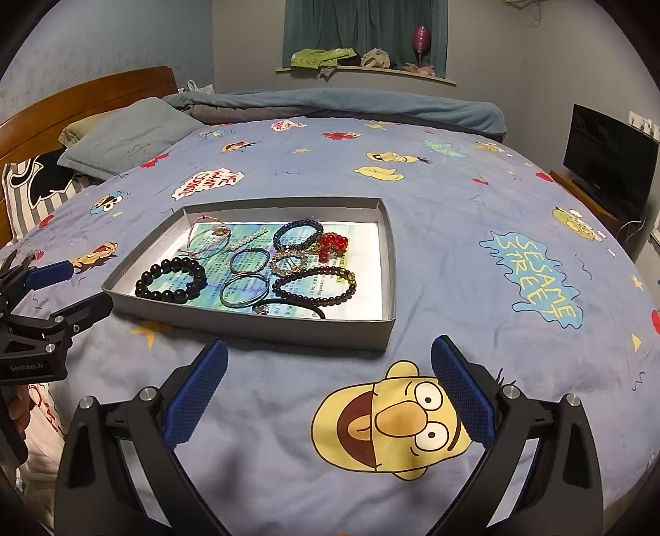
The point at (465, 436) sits 13 centimeters from the camera.
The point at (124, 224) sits 37 centimeters from the camera.
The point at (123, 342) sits 19 centimeters from the camera.
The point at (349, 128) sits 85 centimeters from the camera.
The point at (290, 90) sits 104 centimeters from the camera.
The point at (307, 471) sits 13 centimeters from the camera.
